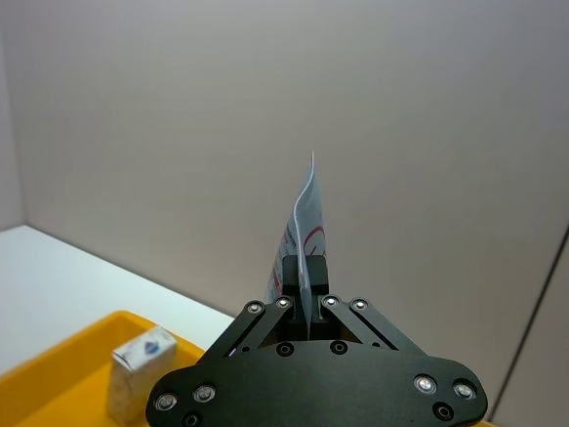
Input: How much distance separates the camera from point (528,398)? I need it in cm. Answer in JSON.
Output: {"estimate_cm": 40.8}
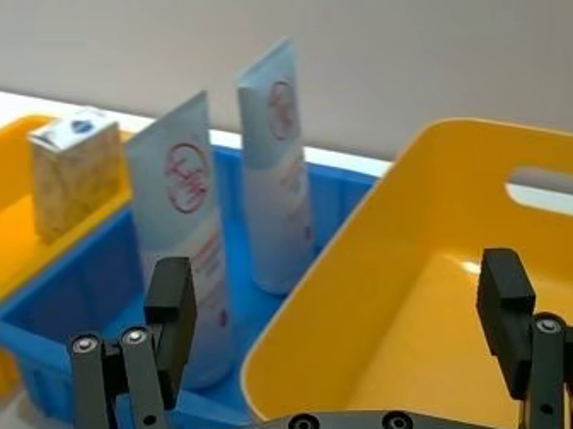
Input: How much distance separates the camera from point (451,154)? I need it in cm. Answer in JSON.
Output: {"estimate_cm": 44.2}
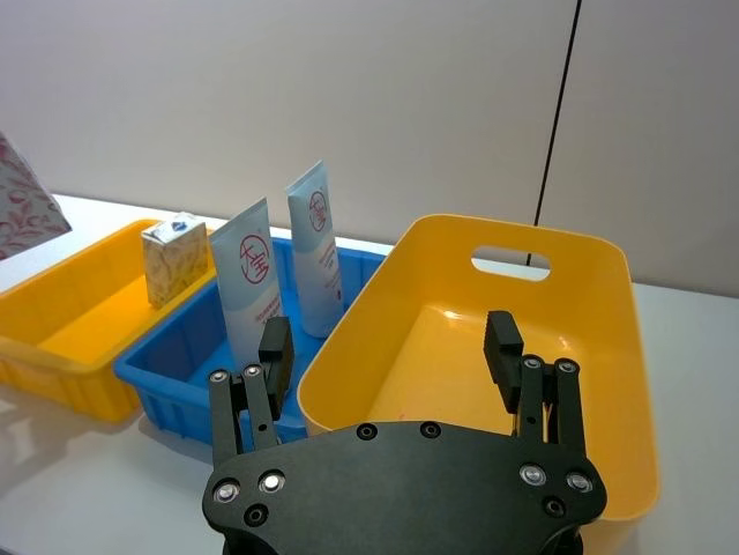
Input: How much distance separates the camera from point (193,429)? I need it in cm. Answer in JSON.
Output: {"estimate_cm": 35.1}
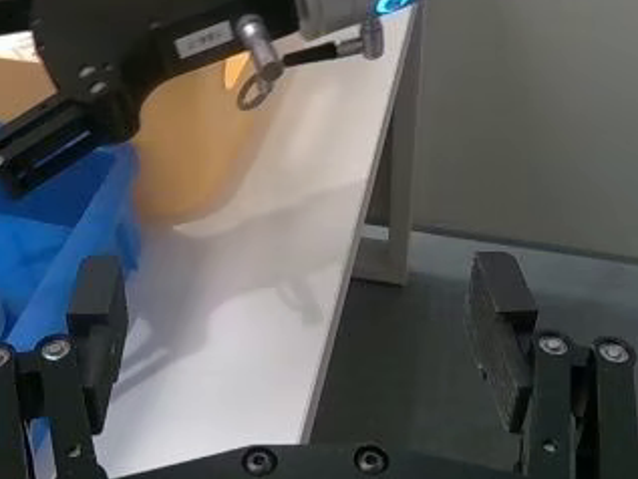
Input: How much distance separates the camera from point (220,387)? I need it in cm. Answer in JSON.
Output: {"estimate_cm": 37.1}
